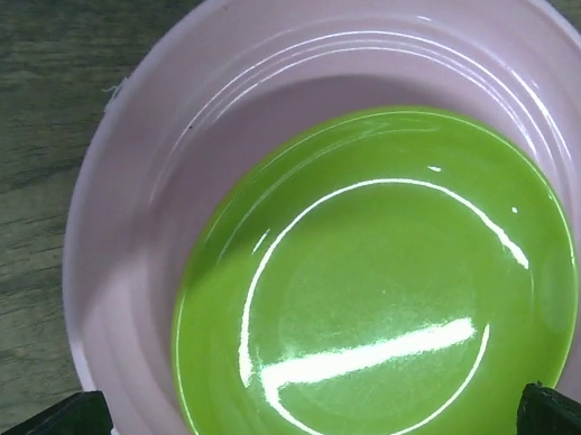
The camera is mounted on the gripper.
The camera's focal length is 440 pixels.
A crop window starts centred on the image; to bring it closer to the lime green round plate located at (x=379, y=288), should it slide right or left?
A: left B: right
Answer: B
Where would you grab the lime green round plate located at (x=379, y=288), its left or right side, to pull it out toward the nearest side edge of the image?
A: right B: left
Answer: A
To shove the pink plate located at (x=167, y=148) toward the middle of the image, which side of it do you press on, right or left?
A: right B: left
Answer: B
